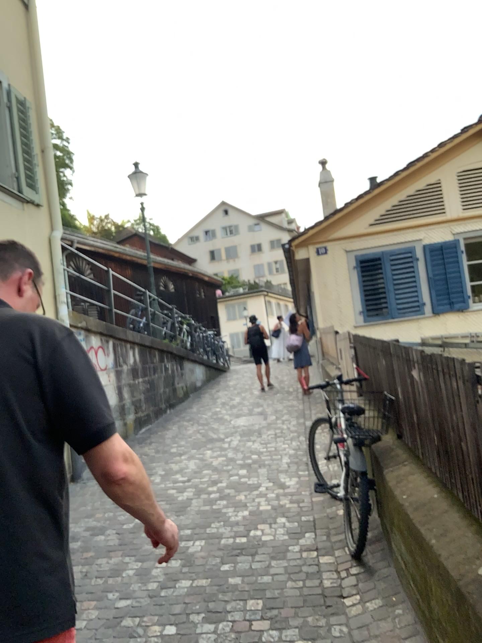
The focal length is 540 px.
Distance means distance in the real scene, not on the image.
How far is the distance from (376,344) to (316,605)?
1724 mm

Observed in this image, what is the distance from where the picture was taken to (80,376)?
3.60 ft

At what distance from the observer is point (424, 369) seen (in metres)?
2.36

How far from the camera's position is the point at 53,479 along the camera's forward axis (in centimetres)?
109

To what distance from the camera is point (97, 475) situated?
1.15 meters

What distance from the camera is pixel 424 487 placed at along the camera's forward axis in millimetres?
2578

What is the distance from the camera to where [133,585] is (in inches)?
129

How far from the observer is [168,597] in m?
3.06

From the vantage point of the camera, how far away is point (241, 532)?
154 inches

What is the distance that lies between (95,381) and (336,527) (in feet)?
10.2

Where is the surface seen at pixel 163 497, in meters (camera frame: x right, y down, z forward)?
(-0.70, 1.59, 4.84)

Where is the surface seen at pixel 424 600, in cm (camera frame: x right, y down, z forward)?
(77, 119, 229)

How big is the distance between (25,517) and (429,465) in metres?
1.95

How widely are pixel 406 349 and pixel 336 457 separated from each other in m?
1.91

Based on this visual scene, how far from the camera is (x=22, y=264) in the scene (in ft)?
4.37

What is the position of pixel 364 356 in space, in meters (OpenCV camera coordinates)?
(0.94, 0.28, 4.15)

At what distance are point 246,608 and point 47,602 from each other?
6.95 feet

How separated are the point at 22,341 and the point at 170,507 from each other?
3832mm
